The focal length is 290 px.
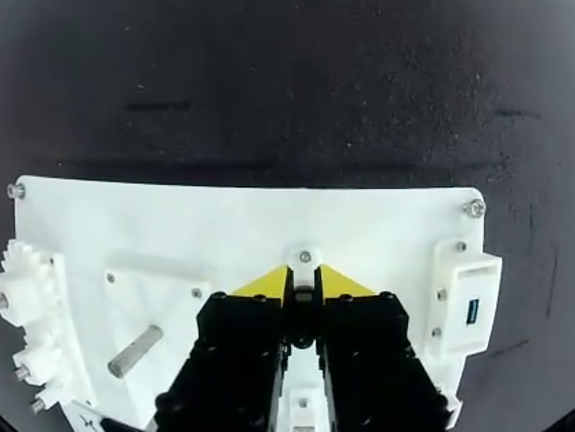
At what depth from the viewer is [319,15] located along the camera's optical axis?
128 millimetres

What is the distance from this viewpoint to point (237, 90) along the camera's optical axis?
13.3 cm

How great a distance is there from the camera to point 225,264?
0.133 metres

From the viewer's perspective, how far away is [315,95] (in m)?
0.132

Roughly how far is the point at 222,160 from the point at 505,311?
0.621 ft

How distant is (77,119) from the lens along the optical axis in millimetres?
137

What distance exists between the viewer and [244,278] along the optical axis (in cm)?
13.3

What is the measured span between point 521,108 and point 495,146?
3.8 centimetres

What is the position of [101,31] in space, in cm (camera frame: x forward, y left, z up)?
(13.1, 12.6, 11.0)

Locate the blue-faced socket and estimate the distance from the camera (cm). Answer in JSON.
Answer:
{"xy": [472, 307], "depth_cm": 11.0}

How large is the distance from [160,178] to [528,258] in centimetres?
22.0

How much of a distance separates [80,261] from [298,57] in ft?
0.546

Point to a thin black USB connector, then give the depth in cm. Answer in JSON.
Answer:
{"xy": [302, 318], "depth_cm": 9.7}

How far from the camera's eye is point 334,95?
5.20 inches

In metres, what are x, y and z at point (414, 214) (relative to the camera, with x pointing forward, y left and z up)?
(0.128, -0.059, -0.001)

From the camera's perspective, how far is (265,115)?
0.440 ft
